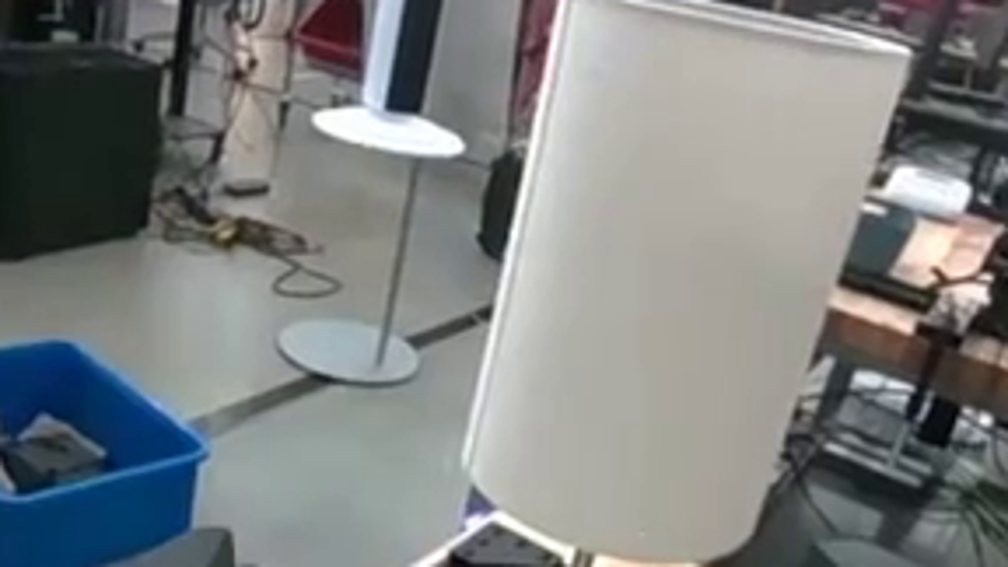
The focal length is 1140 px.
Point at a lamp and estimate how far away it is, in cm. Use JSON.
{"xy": [673, 278], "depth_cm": 47.9}
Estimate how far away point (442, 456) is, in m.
2.82
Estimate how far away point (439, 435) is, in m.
2.92
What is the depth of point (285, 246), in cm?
395.1
